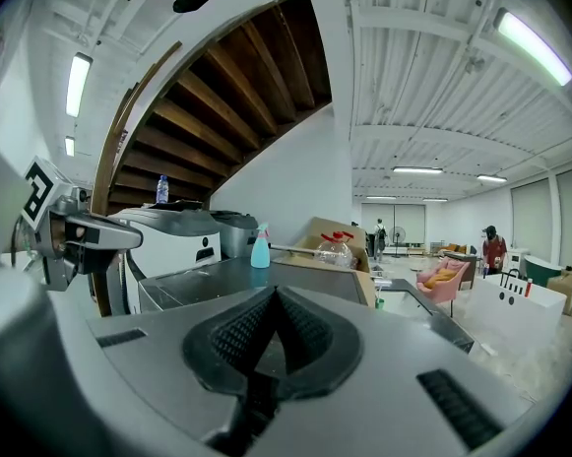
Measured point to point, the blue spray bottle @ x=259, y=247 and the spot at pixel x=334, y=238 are 49.1cm apart.
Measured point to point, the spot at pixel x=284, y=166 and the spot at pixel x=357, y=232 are 109.2cm apart.
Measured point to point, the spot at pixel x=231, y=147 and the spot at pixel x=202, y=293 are 166.4cm apart.
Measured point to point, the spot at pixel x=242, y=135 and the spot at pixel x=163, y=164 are 89.1cm apart.
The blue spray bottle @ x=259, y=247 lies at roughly 63.4cm from the camera.
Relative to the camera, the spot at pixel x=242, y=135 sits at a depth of 136.2cm.
